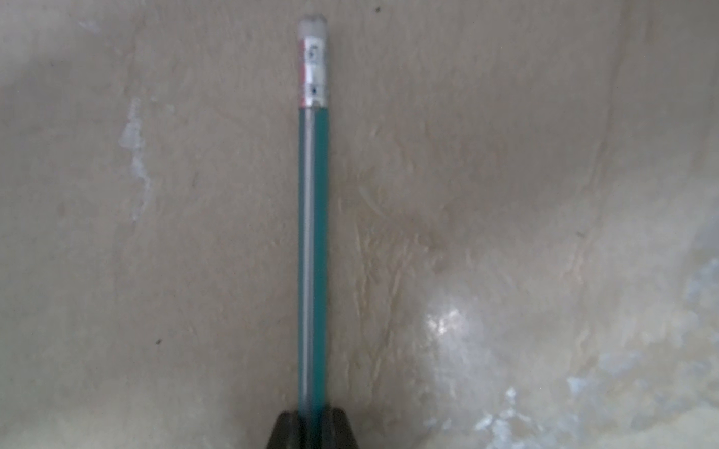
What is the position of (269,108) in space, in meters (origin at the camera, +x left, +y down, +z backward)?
(0.021, -0.025, -0.078)

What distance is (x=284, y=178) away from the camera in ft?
0.260

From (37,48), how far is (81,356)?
0.236 ft

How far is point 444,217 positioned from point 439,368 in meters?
0.035

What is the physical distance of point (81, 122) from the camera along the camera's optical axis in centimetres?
7.5

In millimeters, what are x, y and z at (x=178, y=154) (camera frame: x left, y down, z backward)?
(43, -16, -77)

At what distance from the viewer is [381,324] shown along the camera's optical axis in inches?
3.30

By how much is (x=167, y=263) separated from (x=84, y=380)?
39 mm

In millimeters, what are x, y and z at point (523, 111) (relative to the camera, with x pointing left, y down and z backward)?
(-36, -23, -81)

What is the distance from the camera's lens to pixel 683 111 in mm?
83

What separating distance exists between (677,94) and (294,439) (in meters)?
0.112

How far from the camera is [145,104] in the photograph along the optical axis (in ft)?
0.247

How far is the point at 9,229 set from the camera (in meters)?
0.076

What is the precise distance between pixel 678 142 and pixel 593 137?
1.8 centimetres

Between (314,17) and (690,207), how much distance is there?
92 mm

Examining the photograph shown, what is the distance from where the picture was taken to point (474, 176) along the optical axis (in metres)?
0.082

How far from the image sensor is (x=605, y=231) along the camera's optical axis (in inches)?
3.36

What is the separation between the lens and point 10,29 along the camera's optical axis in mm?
71
